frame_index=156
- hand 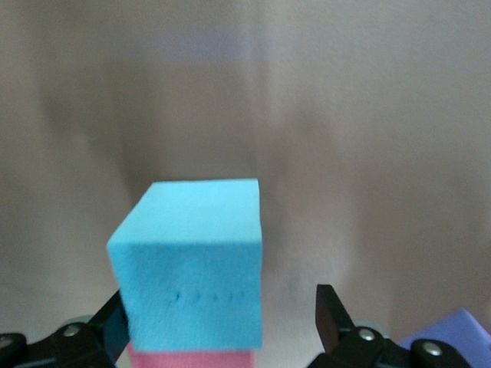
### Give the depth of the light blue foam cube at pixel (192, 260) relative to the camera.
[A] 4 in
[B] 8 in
[A]

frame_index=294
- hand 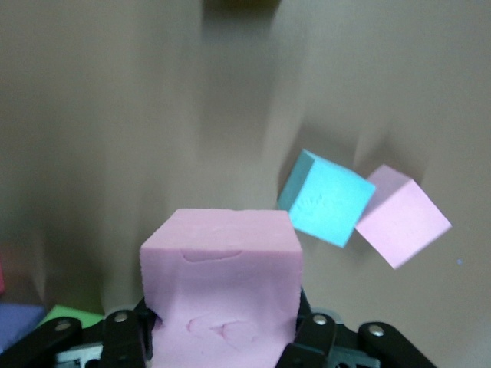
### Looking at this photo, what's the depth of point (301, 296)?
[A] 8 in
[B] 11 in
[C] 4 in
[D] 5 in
[D]

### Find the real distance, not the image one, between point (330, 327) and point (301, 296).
1 in

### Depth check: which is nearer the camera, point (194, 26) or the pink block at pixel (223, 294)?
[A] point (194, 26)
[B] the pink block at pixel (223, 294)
[B]

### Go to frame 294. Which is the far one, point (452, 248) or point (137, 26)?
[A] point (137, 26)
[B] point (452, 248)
[B]

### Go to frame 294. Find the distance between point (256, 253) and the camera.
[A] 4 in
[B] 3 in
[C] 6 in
[A]

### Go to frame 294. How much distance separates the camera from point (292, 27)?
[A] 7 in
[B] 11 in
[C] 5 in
[B]

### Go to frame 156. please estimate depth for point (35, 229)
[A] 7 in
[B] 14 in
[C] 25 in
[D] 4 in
[A]

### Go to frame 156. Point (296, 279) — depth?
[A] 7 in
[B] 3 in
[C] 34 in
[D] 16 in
[A]

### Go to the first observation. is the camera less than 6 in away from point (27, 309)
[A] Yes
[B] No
[B]

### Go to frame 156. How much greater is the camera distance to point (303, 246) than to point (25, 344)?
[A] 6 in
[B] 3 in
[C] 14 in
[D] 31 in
[B]

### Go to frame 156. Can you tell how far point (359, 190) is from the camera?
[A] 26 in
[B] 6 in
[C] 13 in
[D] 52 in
[B]

